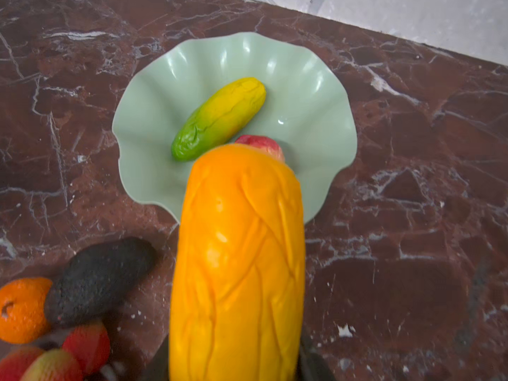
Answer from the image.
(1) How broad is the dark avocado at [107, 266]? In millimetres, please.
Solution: Just about 52 mm.
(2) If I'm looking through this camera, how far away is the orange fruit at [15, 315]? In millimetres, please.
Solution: Its depth is about 187 mm.
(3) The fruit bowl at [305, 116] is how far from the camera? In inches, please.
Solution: It's 10.4 in away.
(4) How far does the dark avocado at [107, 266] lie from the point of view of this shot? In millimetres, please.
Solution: Close to 194 mm.
